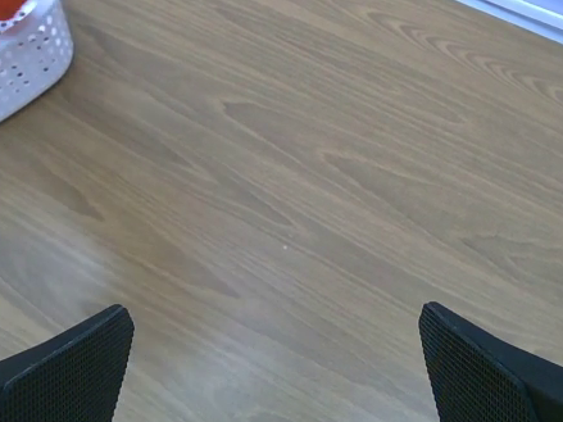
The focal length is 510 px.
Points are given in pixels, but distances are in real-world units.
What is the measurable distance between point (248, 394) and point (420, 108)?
290mm

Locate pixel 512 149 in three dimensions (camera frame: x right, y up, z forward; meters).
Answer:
(0.199, 0.053, 0.437)

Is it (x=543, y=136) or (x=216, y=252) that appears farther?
(x=543, y=136)

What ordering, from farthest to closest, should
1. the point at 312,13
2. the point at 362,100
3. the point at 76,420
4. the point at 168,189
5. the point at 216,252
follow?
the point at 312,13
the point at 362,100
the point at 168,189
the point at 216,252
the point at 76,420

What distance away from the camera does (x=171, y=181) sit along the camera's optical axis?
43.6 centimetres

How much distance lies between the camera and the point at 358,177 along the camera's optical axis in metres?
0.430

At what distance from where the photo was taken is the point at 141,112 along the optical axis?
0.474 m

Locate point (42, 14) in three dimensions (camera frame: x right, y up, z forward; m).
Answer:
(-0.191, 0.156, 0.418)

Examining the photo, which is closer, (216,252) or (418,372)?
(418,372)

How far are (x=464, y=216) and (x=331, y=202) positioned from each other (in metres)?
0.108

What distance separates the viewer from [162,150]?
452 mm

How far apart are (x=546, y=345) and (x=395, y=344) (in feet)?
0.359

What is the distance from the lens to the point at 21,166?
451 mm

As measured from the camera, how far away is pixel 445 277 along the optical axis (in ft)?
1.257

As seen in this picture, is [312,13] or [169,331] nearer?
[169,331]

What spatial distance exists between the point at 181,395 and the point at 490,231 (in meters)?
0.268

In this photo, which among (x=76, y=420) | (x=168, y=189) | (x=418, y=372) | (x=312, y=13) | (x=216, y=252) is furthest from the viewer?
(x=312, y=13)

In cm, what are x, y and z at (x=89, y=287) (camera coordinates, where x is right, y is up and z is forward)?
(-14.9, -6.0, 39.2)

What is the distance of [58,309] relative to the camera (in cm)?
38.4

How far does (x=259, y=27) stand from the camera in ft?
1.707

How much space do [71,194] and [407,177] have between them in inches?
11.20

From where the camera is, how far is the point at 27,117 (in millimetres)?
477

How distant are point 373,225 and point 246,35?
24.0 centimetres
